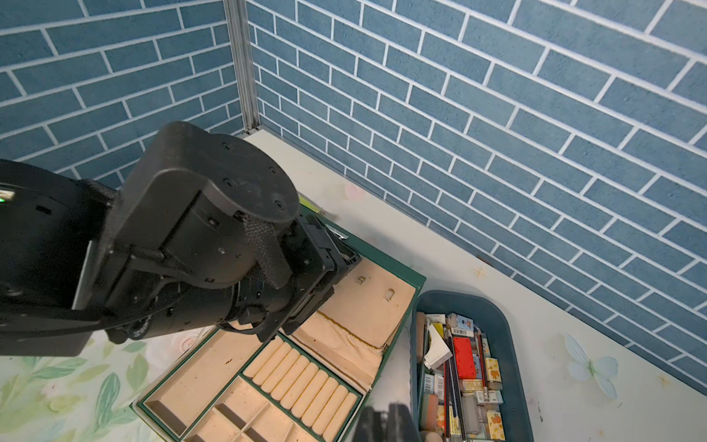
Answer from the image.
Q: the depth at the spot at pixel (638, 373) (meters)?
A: Relative to the camera, the spot at pixel (638, 373) sits at a depth of 0.523 m.
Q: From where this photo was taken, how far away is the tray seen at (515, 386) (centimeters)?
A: The tray seen at (515, 386) appears at a camera distance of 42.4 cm.
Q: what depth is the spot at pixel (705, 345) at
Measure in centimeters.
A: The spot at pixel (705, 345) has a depth from the camera of 45.8 cm.
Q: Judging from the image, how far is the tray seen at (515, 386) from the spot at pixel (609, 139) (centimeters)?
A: The estimated distance from the spot at pixel (609, 139) to the tray seen at (515, 386) is 36.9 cm.
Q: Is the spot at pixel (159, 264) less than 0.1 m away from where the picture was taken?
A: no
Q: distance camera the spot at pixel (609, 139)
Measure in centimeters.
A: The spot at pixel (609, 139) is at a depth of 43.4 cm.
